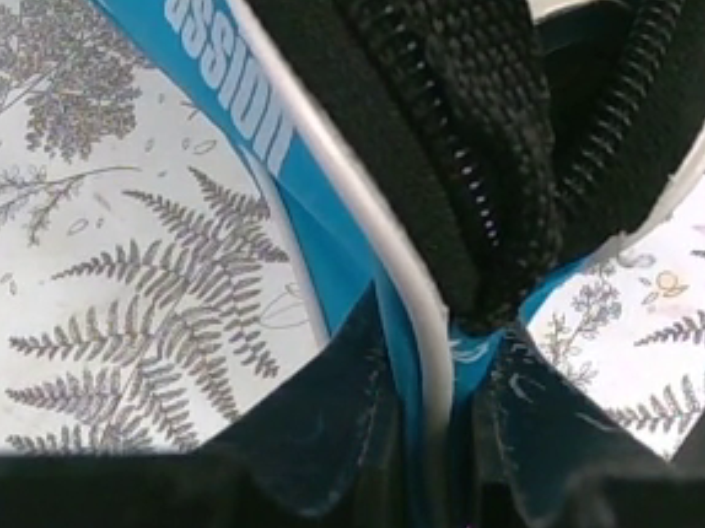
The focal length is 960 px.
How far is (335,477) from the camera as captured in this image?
7.7cm

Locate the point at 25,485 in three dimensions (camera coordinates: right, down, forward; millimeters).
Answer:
(-11, 8, 36)

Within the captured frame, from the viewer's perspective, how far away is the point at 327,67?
9.9cm

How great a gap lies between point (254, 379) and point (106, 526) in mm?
335

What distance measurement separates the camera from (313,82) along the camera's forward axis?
99mm

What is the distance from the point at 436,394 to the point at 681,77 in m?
0.044

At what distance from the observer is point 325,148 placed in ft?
0.327

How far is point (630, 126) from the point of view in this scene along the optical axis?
101 mm

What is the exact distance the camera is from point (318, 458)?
0.269ft

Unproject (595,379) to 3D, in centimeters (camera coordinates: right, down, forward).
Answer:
(9.1, 4.3, 35.7)

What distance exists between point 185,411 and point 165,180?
0.309 feet

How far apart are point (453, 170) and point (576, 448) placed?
1.24 inches

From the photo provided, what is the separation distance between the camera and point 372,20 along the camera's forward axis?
0.097m

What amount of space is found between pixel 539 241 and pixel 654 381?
0.276 metres

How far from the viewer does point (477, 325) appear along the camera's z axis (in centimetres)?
10.2

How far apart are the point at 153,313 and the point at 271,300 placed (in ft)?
0.152

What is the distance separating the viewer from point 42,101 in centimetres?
41.7

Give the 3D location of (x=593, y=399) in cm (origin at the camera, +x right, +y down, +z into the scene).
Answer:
(2.4, 1.3, 9.3)
